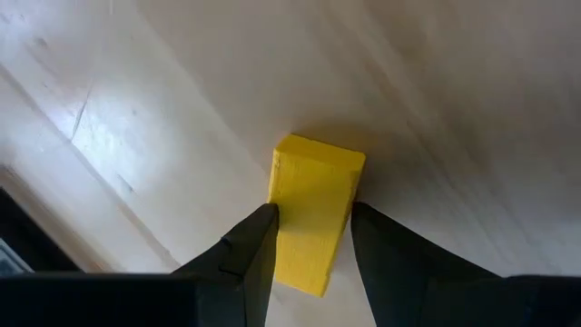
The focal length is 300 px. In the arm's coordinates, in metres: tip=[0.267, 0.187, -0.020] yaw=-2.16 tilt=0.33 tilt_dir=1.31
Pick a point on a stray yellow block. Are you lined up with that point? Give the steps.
Stray yellow block: pixel (314, 212)
Spot straight below the gripper: (319, 217)
Offset right in the image ≈ 0.000 m
Offset up in the image ≈ 0.007 m
Image right, in the arm's axes = (cos(yaw), sin(yaw)) = (cos(-2.16), sin(-2.16)) = (-0.556, -0.831)
Image up, in the arm's axes = (-sin(yaw), cos(yaw)) = (0.831, -0.556)
Move = offset right * image right + offset up * image up = 0.000 * (-0.556, -0.831) + 0.007 * (0.831, -0.556) = (0.006, -0.004) m
New position = tip + move = (0.267, 0.187) + (0.006, -0.004) = (0.273, 0.183) m
Distance to move = sqrt(0.006^2 + (-0.004)^2) = 0.007 m
Lined up (within 0.02 m)? 0.007 < 0.02, so yes
